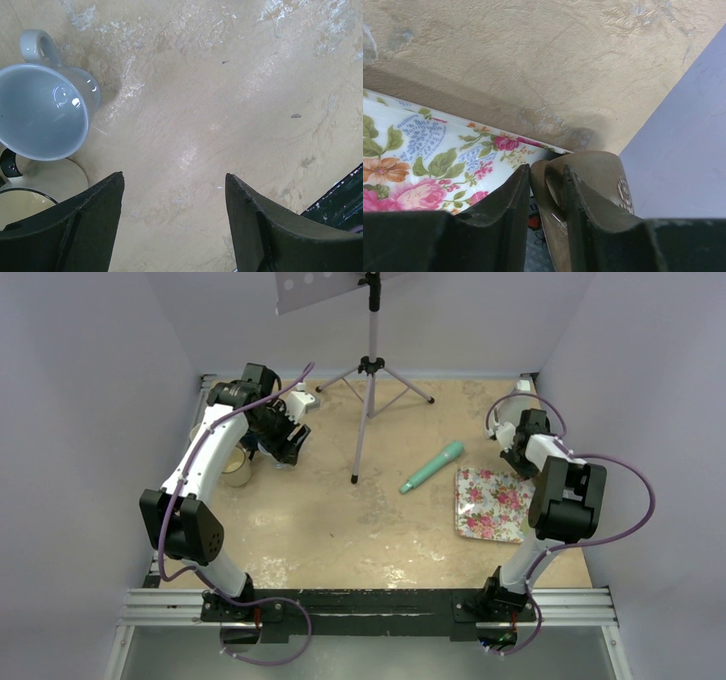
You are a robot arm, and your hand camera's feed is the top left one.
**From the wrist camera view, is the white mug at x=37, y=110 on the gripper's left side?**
Yes

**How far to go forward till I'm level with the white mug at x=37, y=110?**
9.6 centimetres

